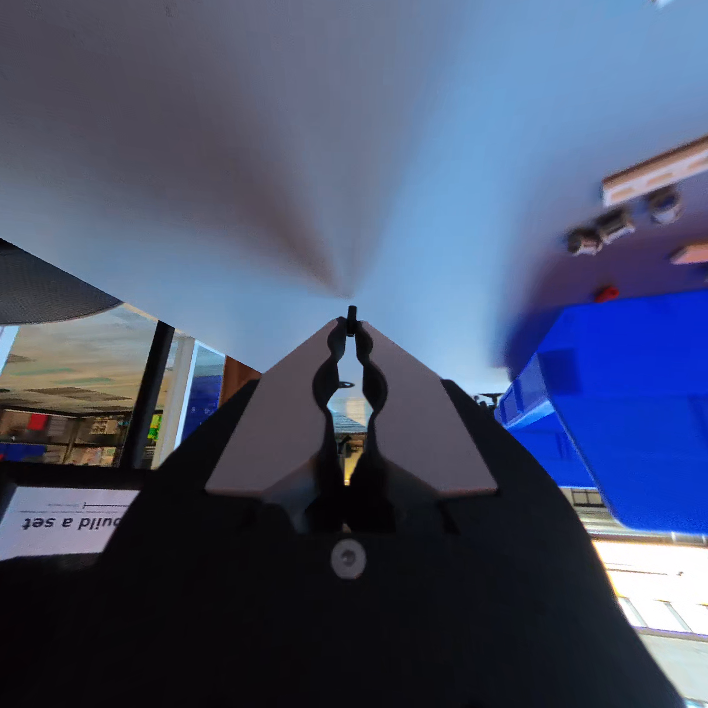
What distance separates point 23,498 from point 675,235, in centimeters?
It's about 55.9 centimeters.
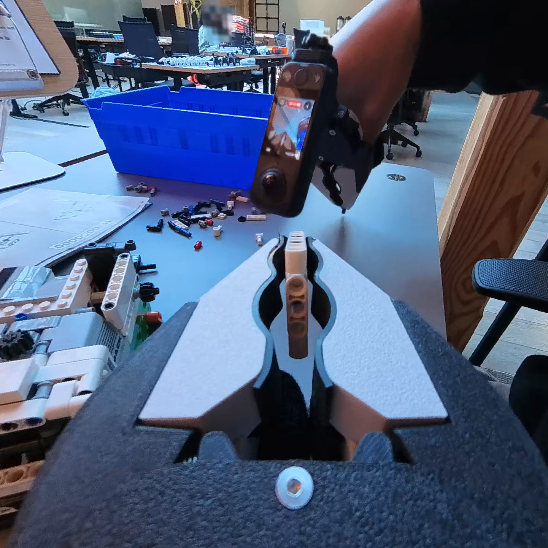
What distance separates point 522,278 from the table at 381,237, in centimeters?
It's about 18.7 centimeters.
